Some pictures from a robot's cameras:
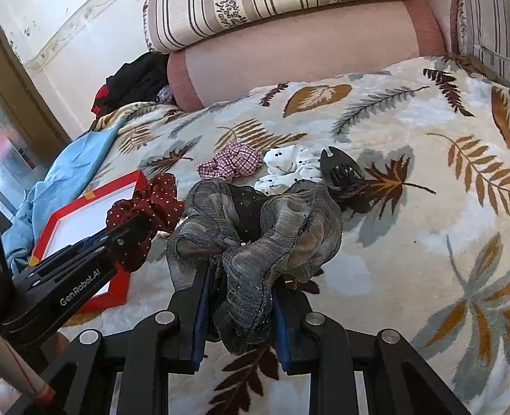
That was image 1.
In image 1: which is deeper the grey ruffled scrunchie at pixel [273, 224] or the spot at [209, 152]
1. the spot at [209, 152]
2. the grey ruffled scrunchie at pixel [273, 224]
1

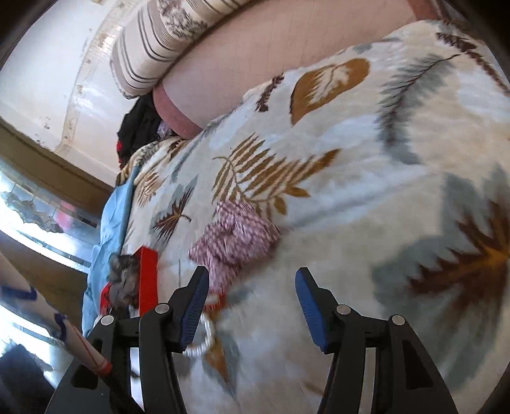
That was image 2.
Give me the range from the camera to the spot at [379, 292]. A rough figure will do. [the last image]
4 inches.

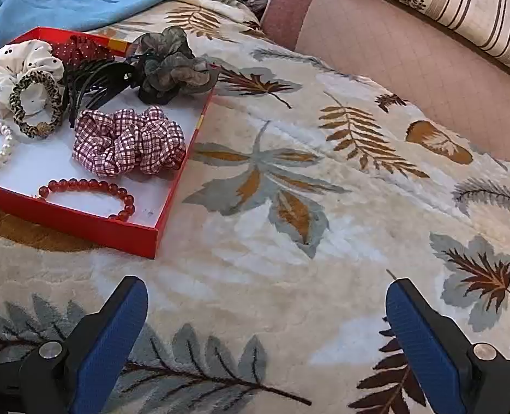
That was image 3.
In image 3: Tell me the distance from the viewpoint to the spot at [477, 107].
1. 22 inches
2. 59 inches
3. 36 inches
1

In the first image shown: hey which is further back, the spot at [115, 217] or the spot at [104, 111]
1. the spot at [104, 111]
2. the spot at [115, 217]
1

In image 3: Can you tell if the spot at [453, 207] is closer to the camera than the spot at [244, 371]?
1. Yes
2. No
2

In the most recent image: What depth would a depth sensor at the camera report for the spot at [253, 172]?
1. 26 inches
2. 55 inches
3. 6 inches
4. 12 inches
4

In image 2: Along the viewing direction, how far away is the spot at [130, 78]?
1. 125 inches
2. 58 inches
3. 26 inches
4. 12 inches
4

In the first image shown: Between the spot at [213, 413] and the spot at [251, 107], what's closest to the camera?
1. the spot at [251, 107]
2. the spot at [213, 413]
2

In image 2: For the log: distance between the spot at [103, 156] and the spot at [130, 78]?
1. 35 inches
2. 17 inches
1

